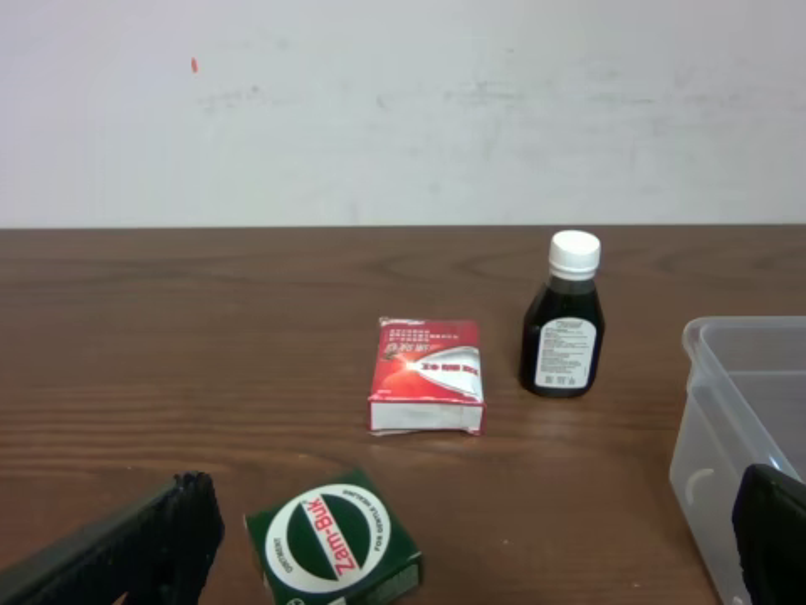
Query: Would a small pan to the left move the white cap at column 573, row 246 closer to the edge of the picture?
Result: yes
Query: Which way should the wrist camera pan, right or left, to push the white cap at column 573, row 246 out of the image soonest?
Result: left
